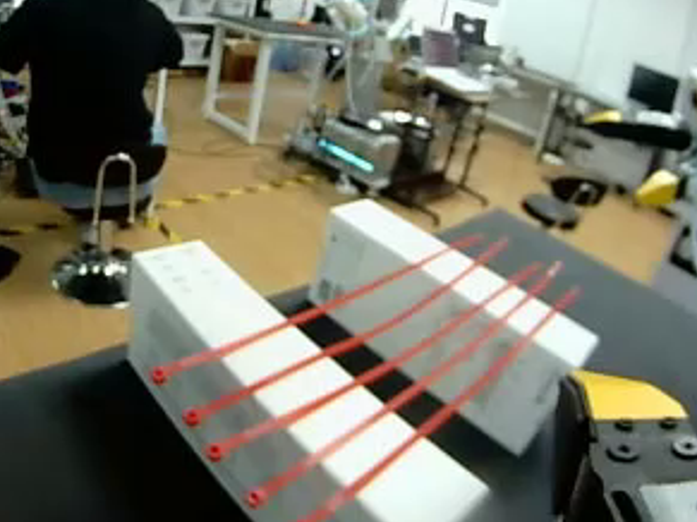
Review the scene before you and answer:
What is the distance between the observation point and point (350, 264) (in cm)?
49.7

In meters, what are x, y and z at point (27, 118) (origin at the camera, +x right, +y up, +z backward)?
(-0.886, 0.369, -1.162)

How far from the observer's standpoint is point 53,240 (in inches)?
68.44

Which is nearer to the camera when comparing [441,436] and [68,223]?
[441,436]

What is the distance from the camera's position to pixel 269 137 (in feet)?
11.192

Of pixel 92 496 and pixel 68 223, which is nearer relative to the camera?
pixel 92 496

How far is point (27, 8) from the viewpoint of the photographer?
3.348 feet

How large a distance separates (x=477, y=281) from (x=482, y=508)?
0.199 meters

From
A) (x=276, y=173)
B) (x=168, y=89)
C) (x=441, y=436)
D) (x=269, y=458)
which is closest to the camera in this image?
(x=269, y=458)

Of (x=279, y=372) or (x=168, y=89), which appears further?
(x=168, y=89)

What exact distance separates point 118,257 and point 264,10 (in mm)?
4116

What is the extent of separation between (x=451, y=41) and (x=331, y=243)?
2.476m

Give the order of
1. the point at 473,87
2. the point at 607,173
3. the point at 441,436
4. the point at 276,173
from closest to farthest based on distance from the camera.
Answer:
the point at 441,436
the point at 473,87
the point at 276,173
the point at 607,173

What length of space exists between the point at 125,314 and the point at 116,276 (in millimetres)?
179

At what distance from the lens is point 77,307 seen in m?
1.494

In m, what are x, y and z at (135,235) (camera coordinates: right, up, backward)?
(-0.867, 0.084, -1.951)

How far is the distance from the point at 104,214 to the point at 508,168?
11.529 ft

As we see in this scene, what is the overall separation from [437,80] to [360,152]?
0.635 meters

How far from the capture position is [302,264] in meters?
2.139

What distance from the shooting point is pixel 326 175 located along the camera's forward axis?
3.046m

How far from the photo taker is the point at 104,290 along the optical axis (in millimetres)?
1578

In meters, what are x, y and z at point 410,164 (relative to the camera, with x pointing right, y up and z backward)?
(0.374, 0.562, -2.954)

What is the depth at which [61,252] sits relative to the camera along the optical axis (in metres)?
1.693
